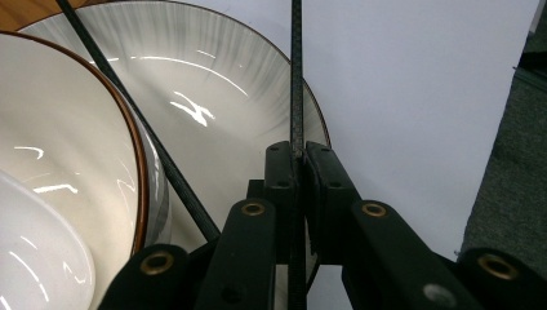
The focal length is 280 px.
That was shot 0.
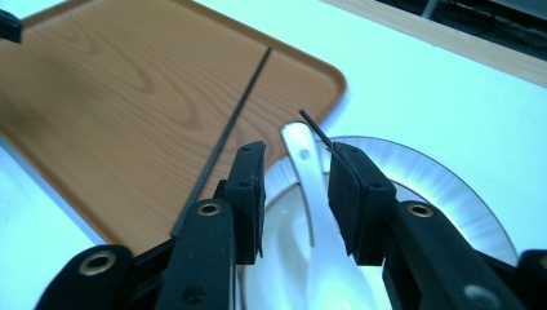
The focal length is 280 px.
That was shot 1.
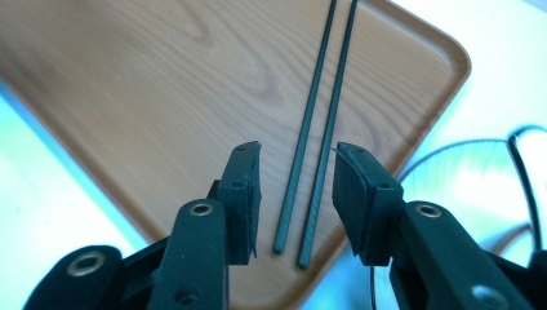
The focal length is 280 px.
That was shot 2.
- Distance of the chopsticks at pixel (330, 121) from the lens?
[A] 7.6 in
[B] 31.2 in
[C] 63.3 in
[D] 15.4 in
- [A]
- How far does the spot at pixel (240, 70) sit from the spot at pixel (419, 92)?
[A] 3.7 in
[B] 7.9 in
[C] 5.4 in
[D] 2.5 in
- [C]
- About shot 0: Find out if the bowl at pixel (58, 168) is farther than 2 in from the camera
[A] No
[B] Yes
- [B]
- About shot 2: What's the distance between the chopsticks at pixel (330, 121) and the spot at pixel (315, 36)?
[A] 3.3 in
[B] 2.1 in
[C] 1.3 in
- [A]
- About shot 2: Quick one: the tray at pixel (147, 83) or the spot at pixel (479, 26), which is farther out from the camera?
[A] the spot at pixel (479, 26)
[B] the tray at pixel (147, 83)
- [A]
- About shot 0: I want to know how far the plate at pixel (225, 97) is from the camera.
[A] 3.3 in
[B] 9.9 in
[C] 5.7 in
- [C]
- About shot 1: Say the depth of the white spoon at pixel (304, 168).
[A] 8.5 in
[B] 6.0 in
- [B]
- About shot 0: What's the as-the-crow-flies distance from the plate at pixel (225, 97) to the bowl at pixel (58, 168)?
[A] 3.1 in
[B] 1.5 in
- [A]
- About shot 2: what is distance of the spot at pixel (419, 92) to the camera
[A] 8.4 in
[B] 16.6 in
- [A]
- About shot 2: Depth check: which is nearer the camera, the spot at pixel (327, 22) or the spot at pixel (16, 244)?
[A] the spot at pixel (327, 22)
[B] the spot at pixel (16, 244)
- [B]
